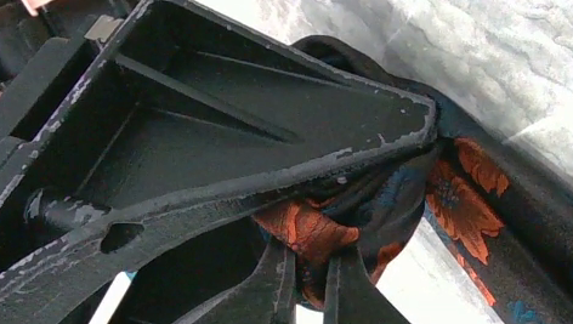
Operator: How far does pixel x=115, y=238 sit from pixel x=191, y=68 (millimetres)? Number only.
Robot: 52
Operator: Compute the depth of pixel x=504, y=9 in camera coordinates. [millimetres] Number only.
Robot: 102
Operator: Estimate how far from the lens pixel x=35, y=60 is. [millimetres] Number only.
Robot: 144
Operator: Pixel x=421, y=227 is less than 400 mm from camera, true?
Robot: Yep
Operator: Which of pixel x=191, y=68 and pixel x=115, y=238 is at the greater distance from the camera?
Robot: pixel x=191, y=68
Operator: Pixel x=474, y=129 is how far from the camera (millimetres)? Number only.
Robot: 127
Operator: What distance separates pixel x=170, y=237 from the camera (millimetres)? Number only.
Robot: 120
